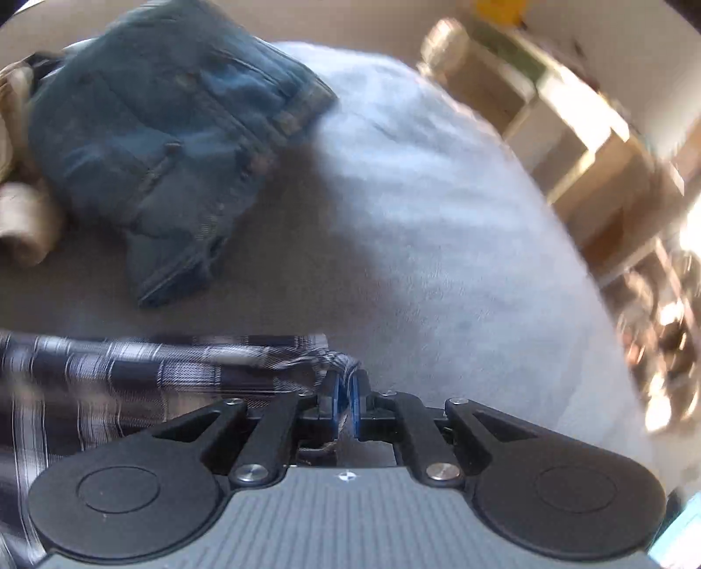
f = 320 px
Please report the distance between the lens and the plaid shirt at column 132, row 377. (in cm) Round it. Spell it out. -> twelve centimetres
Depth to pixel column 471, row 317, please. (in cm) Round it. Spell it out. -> twenty-four centimetres
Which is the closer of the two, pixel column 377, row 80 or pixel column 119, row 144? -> pixel column 119, row 144
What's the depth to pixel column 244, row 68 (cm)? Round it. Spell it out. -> sixteen centimetres
